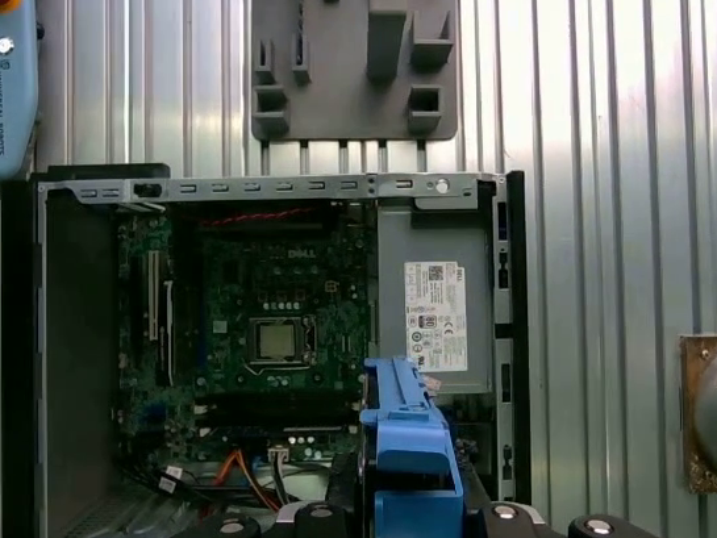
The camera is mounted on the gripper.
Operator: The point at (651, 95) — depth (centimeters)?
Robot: Somewhere near 52.6 centimeters.
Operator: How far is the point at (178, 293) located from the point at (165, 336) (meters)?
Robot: My estimate is 0.037 meters.
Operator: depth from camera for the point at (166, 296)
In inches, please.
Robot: The camera is 17.4 inches from the point at (166, 296).
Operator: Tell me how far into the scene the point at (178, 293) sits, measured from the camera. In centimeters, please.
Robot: Roughly 44.5 centimeters from the viewpoint.
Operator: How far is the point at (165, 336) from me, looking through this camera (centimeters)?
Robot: 43.9 centimeters, roughly.
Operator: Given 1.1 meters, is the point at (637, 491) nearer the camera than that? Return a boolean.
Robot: true
